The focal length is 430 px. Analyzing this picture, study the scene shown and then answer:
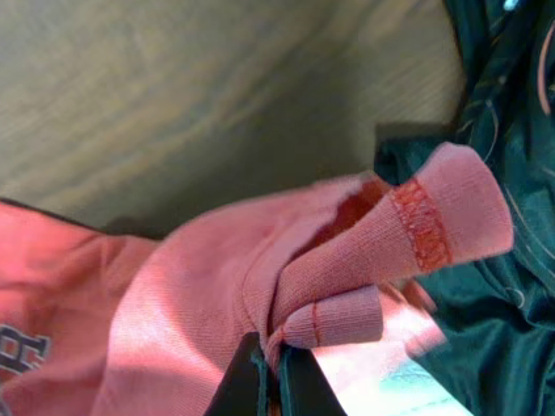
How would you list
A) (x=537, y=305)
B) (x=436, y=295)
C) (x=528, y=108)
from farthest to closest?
(x=436, y=295), (x=537, y=305), (x=528, y=108)

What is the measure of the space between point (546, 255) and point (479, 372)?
86 mm

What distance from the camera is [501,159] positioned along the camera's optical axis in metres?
0.237

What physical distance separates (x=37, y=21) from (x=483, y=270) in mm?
357

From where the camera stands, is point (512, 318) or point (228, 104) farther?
point (228, 104)

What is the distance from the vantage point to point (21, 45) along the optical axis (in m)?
0.316

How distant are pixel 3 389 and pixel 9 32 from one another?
0.265 meters

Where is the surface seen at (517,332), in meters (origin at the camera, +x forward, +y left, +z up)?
(0.255, -0.143, -0.074)

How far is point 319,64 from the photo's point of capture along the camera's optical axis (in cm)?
28.7

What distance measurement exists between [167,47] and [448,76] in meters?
0.192

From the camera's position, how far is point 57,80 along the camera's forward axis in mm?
314

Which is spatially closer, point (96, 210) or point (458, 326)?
point (458, 326)

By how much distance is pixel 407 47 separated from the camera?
278 millimetres

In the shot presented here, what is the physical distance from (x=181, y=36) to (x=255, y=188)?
12.0 centimetres

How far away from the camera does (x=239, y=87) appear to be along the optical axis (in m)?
0.295

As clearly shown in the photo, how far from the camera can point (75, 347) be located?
0.299 meters

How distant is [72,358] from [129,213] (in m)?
0.110

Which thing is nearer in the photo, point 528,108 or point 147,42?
point 528,108

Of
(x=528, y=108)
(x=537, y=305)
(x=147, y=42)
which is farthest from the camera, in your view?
(x=147, y=42)

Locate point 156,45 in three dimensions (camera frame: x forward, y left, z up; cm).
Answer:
(30.2, 8.6, 11.6)

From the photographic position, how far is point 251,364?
0.075m

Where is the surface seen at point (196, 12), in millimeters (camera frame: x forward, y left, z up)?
(297, 57, 137)

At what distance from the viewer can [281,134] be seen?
29.3 cm
